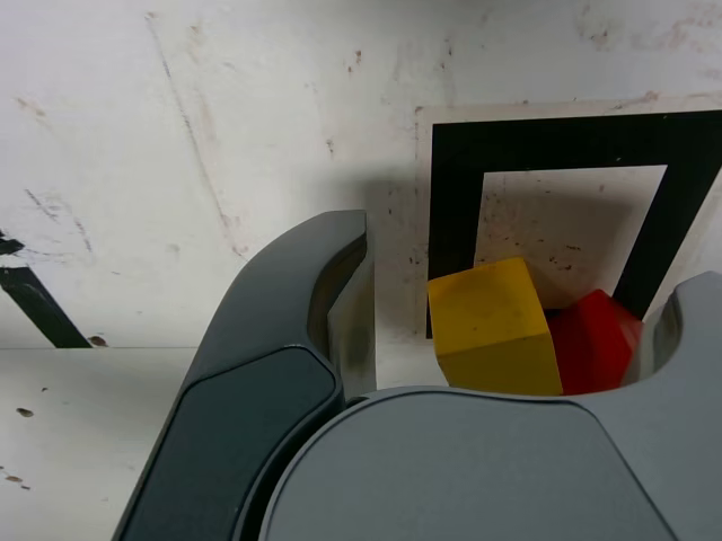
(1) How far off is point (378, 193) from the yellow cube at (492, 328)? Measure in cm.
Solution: about 6 centimeters
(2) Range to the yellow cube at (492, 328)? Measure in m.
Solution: about 0.15 meters
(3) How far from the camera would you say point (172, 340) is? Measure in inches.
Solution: about 8 inches
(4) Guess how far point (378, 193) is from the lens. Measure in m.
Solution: about 0.16 meters
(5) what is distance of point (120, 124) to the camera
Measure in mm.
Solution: about 142 millimeters
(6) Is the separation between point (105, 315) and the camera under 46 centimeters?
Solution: yes
